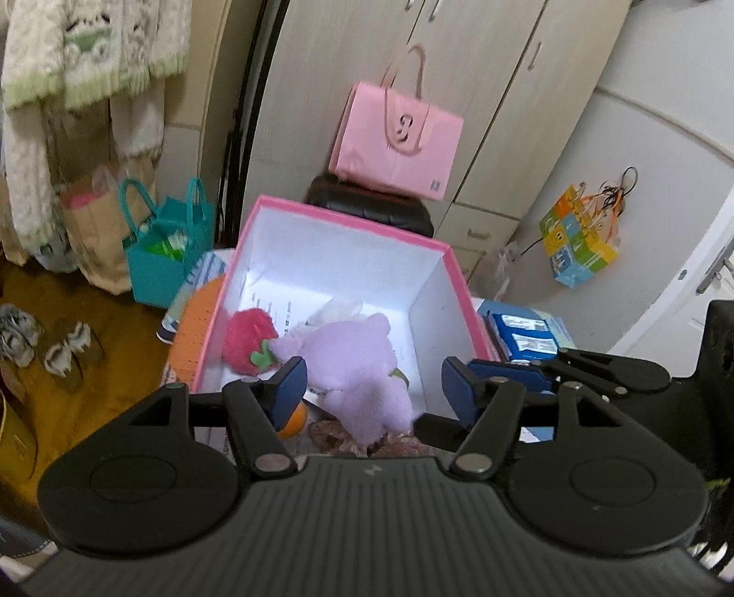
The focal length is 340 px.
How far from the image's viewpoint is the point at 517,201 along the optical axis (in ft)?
3.99

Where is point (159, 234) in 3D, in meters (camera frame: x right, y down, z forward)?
(-0.603, -0.139, 0.840)

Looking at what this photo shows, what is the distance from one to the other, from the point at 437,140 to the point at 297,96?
0.40m

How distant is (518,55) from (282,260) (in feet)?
3.21

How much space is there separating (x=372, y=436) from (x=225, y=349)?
0.438ft

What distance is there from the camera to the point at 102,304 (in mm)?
935

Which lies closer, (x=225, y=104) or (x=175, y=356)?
(x=175, y=356)

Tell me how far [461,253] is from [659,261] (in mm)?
795

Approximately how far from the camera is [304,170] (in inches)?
38.87

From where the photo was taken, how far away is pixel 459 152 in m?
1.03

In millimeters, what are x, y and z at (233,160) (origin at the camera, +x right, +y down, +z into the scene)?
(-449, -400, 1011)

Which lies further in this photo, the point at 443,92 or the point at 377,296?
the point at 443,92

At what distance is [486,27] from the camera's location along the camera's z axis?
742 millimetres

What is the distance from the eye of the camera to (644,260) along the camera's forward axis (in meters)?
0.73

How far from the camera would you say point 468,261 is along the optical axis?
139.1 centimetres

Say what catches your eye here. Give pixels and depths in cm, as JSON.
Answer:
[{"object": "pink box", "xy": [348, 221], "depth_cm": 33.3}, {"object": "purple plush", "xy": [353, 363], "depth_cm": 24.6}]

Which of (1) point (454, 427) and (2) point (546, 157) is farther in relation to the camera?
(2) point (546, 157)

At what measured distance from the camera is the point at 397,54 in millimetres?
781
